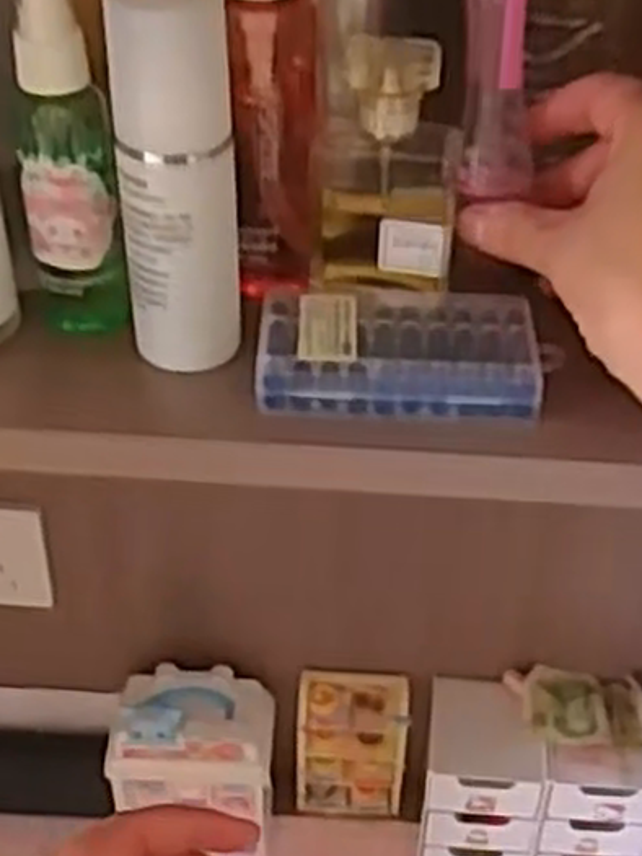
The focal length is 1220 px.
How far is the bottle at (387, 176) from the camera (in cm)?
46.4
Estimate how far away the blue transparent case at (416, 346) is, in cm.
44.4
